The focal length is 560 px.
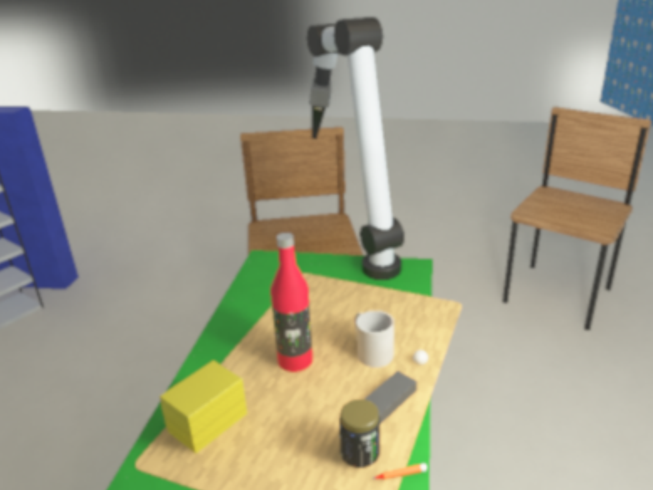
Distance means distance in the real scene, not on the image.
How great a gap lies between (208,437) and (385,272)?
24.82 inches

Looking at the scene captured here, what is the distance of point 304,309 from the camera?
112.1cm

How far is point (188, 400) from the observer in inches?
39.48

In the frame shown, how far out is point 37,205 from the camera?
2662 millimetres

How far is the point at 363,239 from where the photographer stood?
1472 mm

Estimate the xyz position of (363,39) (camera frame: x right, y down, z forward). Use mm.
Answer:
(88, -480, 1286)

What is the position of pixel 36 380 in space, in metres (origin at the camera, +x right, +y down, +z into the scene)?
(-1.137, 0.532, 2.307)

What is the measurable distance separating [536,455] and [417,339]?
0.905 metres

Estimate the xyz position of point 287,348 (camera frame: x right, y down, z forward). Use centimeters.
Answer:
(-7.6, 21.1, 115.2)

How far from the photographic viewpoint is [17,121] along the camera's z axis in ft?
8.154

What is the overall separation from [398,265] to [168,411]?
0.700 m

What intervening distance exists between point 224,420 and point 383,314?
1.263 ft

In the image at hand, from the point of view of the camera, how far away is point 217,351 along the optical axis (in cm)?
125.7

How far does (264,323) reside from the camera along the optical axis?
1337 mm

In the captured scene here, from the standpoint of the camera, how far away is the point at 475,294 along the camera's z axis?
2.671m

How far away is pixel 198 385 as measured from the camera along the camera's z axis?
3.395 feet
